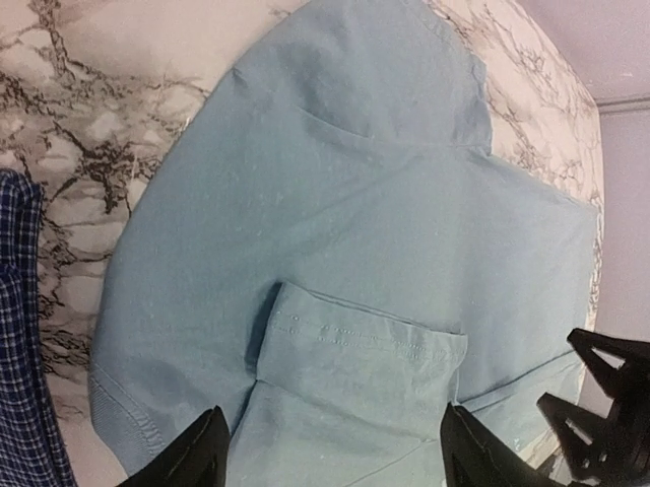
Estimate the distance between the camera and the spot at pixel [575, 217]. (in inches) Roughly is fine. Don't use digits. Sixteen inches
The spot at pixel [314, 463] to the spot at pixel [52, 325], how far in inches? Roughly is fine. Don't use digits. Seven inches
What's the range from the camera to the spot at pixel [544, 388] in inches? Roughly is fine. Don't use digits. Fifteen inches
